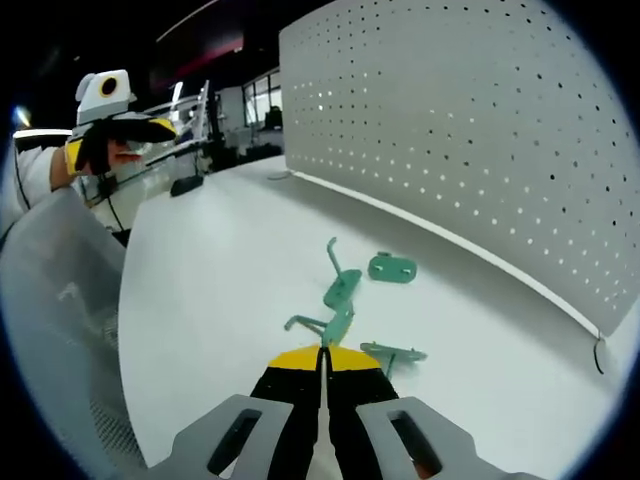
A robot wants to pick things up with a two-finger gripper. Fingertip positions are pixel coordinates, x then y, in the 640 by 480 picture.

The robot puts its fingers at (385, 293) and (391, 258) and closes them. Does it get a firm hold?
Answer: Yes

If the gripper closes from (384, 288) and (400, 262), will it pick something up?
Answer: Yes

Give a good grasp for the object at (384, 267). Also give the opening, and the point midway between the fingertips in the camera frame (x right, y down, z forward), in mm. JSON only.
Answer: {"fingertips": [[348, 271], [431, 276]], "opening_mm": 79, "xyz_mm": [62, 25, 186]}

